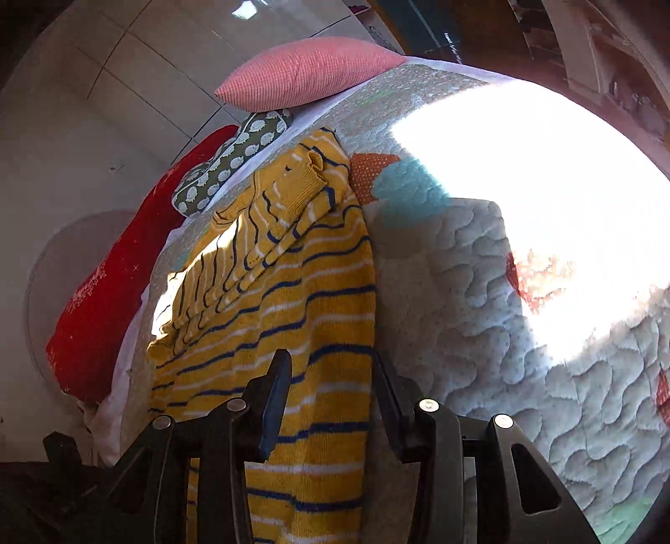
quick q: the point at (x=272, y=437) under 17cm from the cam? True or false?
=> True
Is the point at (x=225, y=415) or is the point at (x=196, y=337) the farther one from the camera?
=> point at (x=196, y=337)
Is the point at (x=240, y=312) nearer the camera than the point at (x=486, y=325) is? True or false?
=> False
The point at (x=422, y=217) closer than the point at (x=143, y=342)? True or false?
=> True
